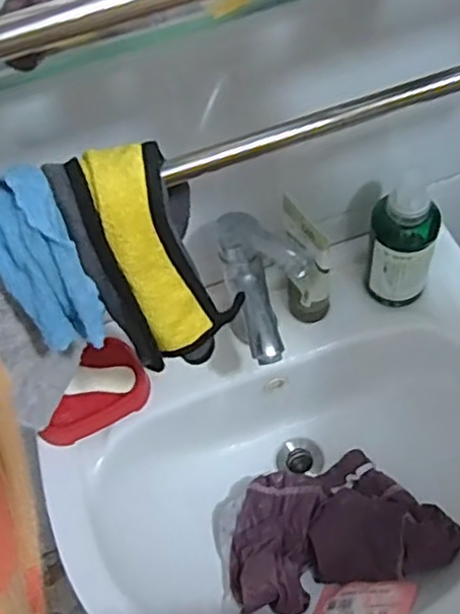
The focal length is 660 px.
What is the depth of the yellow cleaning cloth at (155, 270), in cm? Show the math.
Edge pixels: (90, 151), (207, 360)
Actual size ≈ 16.2 cm
Apparent size = sqrt((207 - 90)^2 + (360 - 151)^2) = 240 px
Distance from the camera = focal length * actual size / apparent size = 660 * 16.2 / 240 = 44.5 cm
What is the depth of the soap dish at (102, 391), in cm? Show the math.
Edge pixels: (38, 436), (149, 377)
Actual size ≈ 14.0 cm
Apparent size = sqrt((149 - 38)^2 + (436 - 377)^2) = 126 px
Distance from the camera = focal length * actual size / apparent size = 660 * 14.0 / 126 = 73.3 cm
